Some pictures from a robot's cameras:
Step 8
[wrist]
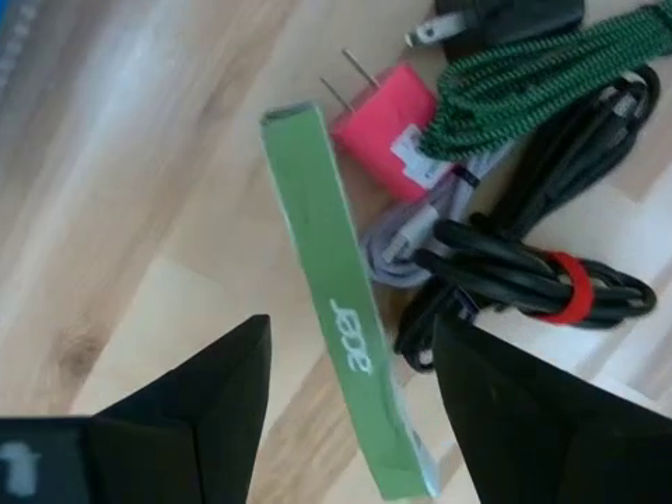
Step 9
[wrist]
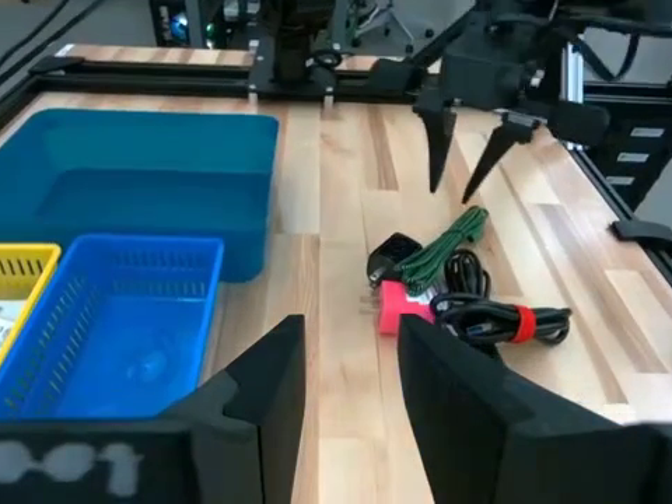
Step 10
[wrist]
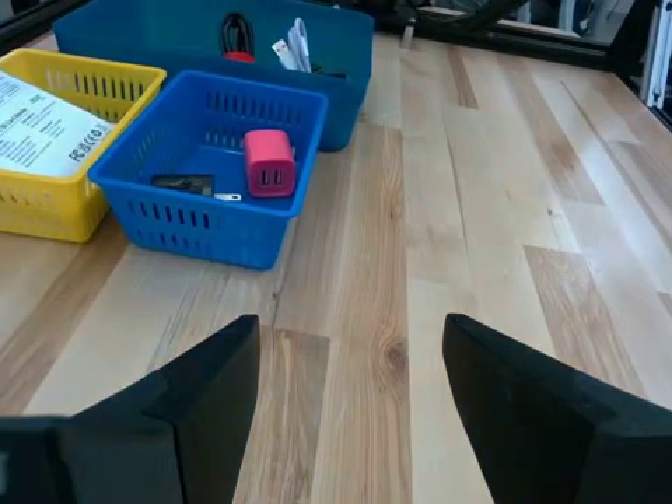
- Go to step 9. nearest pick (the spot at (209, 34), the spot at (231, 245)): The spot at (231, 245)
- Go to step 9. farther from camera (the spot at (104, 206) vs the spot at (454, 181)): The spot at (454, 181)
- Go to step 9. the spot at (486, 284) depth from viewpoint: 38.8 centimeters
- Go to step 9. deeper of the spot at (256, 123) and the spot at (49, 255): The spot at (256, 123)
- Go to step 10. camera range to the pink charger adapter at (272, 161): 30.5 centimeters
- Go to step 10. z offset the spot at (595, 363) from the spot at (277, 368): 3.7 centimeters
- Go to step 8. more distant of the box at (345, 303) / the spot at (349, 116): The spot at (349, 116)
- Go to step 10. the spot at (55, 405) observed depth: 19.6 centimeters
